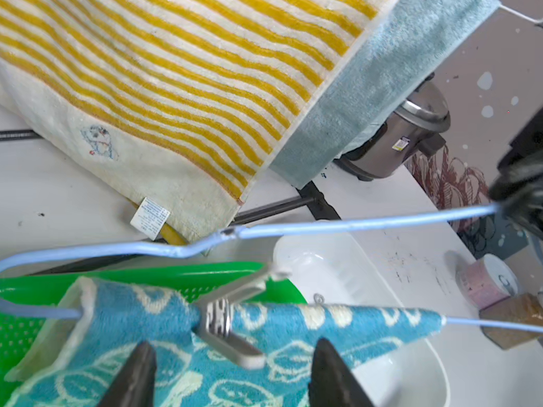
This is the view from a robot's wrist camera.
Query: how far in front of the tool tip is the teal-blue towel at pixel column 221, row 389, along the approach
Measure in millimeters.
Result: About 77 millimeters, forward only.
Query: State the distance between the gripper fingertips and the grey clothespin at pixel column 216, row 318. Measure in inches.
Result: Around 2.8 inches to the grey clothespin at pixel column 216, row 318.
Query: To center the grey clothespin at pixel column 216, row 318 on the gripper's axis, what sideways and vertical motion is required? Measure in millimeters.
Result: The sideways and vertical offset from the gripper's axis to the grey clothespin at pixel column 216, row 318 is 7 millimeters left and 48 millimeters down.
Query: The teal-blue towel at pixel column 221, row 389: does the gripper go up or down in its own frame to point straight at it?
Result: In gripper coordinates, the vertical direction toward the teal-blue towel at pixel column 221, row 389 is down.
